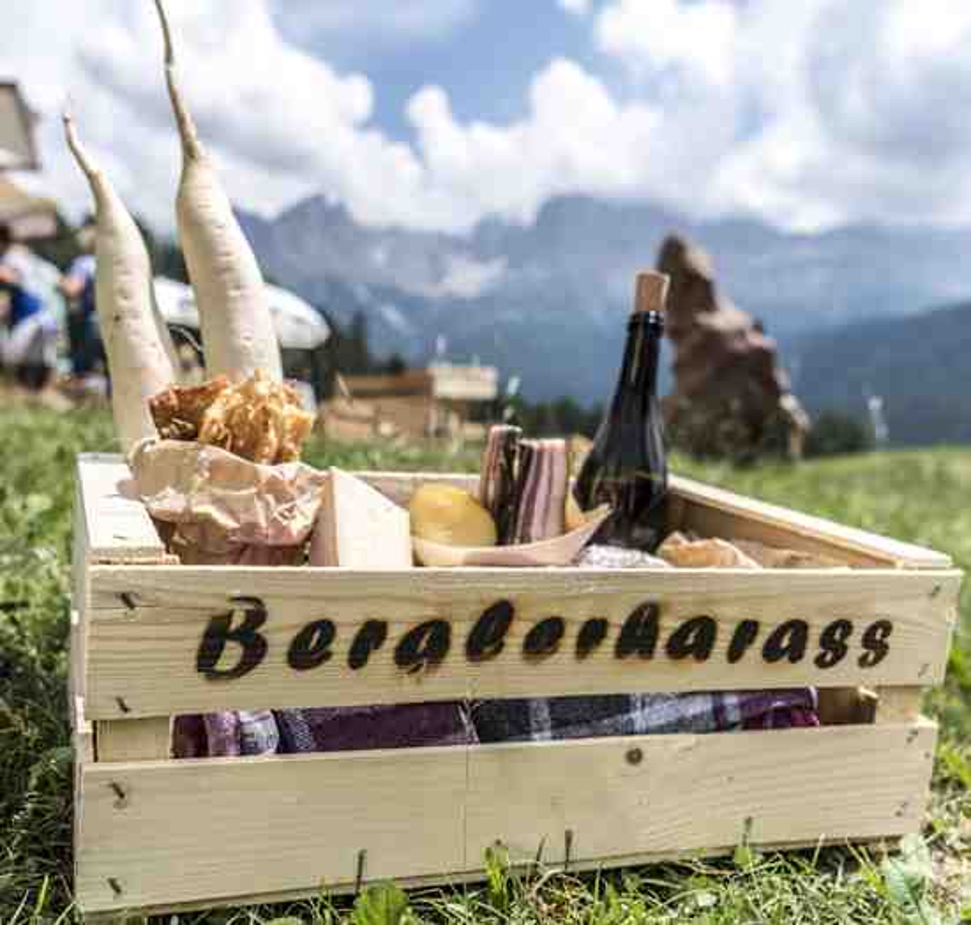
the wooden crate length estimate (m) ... 0.470
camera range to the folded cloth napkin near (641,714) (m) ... 0.842
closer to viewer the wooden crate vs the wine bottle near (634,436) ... wooden crate
